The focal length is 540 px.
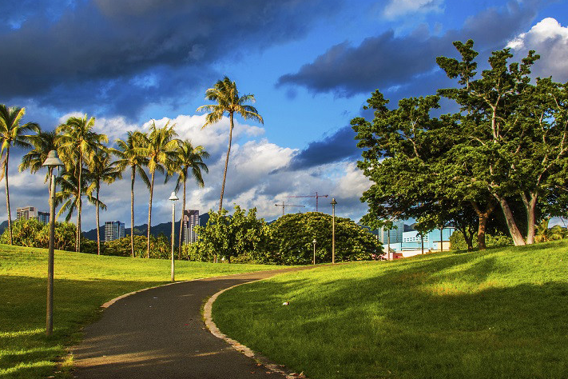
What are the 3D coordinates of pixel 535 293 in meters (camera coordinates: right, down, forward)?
(6.71, 2.75, 14.39)

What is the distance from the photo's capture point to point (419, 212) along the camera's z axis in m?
37.1

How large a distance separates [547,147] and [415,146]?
25.3 feet

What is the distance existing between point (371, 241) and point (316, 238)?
9148mm

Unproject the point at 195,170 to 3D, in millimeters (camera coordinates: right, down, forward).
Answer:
(-9042, -1918, 55601)

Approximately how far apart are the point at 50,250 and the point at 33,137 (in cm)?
4423

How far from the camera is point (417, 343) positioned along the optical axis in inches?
408

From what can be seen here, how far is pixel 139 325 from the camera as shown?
14.6 meters

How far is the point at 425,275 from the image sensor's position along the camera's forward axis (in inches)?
750

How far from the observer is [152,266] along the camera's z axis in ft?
132

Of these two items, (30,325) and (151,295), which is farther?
(151,295)

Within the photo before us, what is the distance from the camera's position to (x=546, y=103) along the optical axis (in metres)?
32.5

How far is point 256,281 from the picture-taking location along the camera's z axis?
92.0 ft

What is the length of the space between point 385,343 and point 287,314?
17.5 feet

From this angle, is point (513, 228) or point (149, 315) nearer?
point (149, 315)

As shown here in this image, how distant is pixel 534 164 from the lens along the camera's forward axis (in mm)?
30192

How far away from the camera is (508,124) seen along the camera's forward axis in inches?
1285

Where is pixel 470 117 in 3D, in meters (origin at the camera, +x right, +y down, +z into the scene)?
(12.27, -4.74, 35.34)

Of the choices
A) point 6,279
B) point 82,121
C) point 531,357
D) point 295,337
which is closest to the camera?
point 531,357

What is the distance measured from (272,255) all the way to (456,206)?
27.5 metres

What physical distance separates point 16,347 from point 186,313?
6591 millimetres

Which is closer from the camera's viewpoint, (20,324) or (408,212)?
(20,324)

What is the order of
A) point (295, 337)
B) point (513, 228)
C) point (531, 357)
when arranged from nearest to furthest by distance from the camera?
point (531, 357), point (295, 337), point (513, 228)
